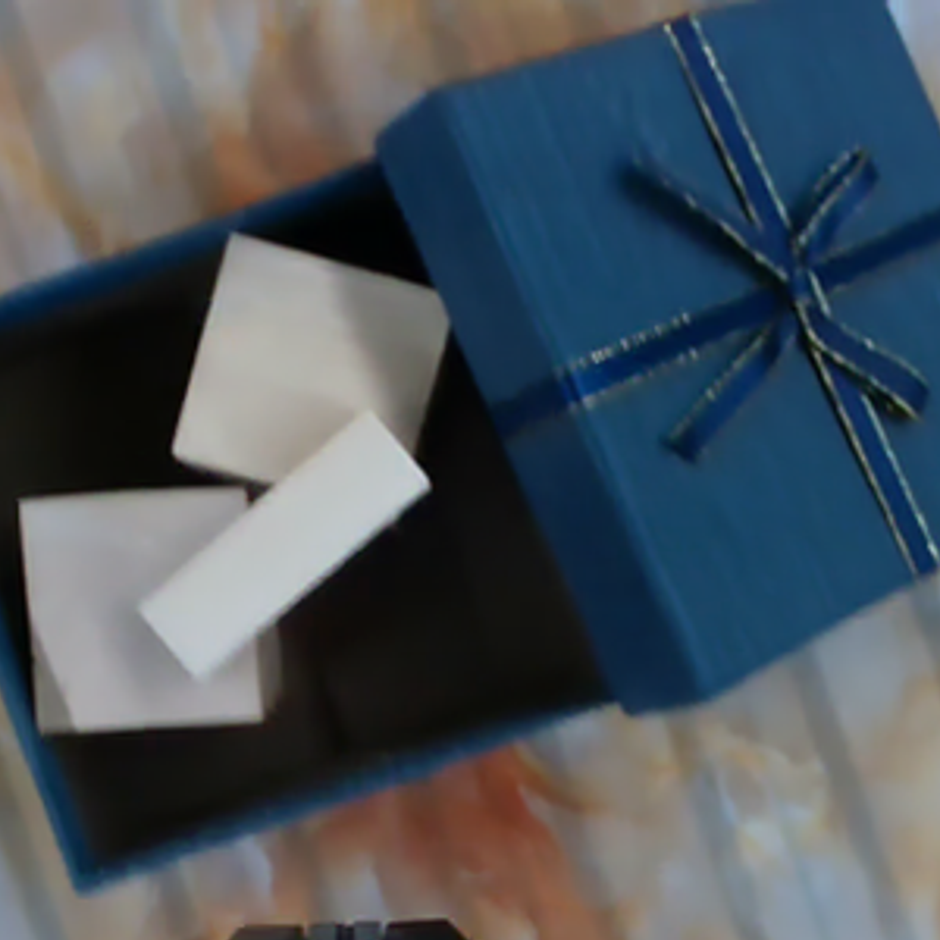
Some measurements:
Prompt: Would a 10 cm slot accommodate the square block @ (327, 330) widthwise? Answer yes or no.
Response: yes

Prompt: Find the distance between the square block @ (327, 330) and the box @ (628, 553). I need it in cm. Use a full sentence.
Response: The 3D distance between the square block @ (327, 330) and the box @ (628, 553) comes to 9.7 cm.

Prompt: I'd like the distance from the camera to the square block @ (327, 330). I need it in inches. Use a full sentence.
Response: The range from the camera to the square block @ (327, 330) is 14.2 in.

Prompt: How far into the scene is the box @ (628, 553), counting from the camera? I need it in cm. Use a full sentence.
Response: The estimated depth of the box @ (628, 553) from the camera is 32.6 cm.

